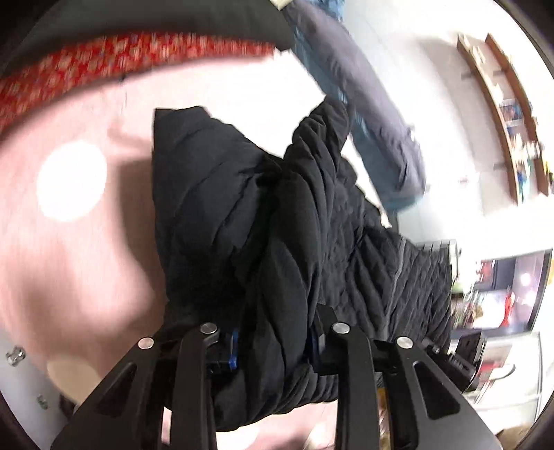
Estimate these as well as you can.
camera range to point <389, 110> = 97.1 centimetres.
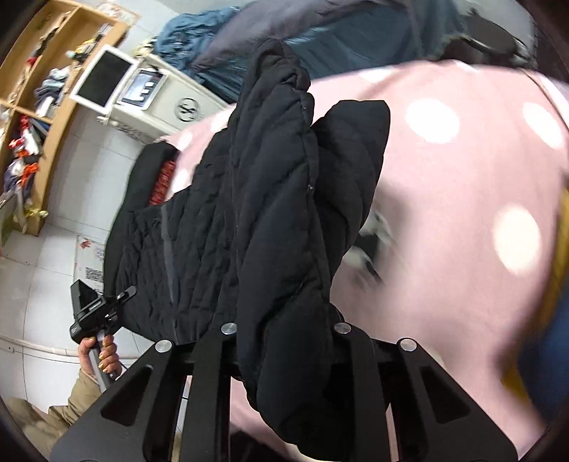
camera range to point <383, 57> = 59.5 centimetres.
